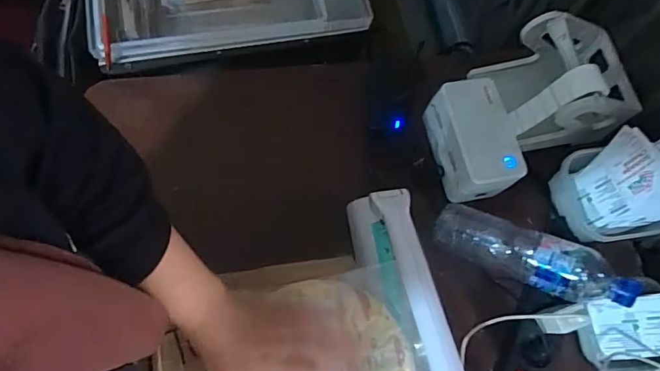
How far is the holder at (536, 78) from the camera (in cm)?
62.9
